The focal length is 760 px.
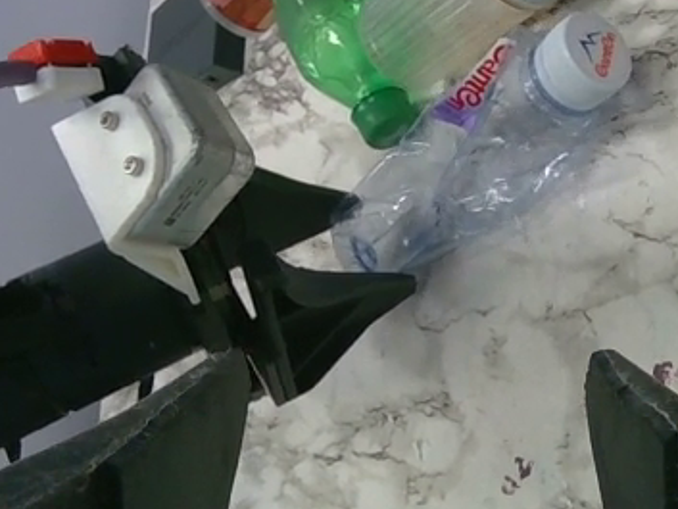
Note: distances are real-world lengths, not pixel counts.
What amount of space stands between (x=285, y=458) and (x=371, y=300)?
0.582 ft

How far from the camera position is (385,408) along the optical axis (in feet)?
1.29

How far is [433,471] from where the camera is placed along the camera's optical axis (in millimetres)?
354

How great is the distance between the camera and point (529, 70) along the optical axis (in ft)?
0.93

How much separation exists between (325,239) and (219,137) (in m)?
0.24

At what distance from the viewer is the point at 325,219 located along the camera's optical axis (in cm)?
38.2

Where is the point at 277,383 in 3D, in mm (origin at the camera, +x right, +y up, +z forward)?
(-25, -54, 319)

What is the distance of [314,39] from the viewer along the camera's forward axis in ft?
1.31

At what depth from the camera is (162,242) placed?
246mm

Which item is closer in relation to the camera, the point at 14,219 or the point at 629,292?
the point at 629,292

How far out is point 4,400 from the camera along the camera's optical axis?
0.910 ft

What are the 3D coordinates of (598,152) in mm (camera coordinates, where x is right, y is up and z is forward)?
(104, 41, 294)

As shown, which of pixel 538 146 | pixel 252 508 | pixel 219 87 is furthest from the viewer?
pixel 219 87

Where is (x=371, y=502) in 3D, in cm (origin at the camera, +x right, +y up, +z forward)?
(1.7, -13.0, 39.3)

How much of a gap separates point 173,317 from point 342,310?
74mm

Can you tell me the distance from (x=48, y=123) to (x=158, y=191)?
0.66 metres

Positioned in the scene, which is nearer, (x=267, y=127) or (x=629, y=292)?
(x=629, y=292)

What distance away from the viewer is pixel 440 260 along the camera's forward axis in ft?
1.21

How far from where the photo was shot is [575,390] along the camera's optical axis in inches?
11.34

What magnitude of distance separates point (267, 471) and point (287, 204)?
210 millimetres

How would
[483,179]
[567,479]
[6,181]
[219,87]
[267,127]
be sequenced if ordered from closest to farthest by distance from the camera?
1. [567,479]
2. [483,179]
3. [267,127]
4. [219,87]
5. [6,181]

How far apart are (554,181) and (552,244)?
27mm

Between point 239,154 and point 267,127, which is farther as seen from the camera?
point 267,127
